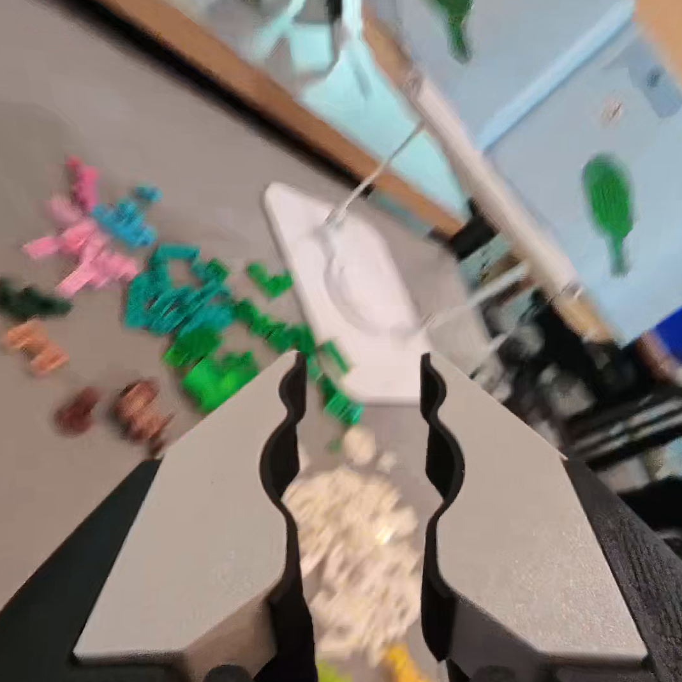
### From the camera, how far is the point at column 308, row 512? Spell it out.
twelve inches

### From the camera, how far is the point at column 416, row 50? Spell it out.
fifteen inches

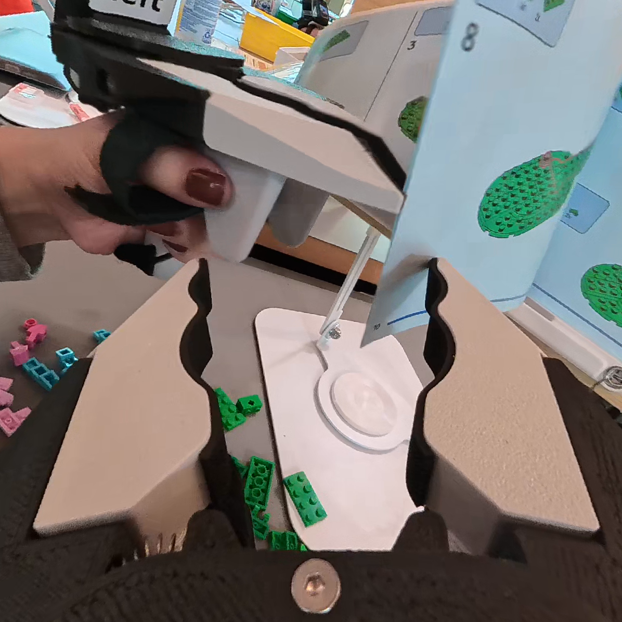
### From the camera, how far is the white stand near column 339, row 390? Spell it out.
fourteen inches

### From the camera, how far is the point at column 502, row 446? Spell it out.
three inches

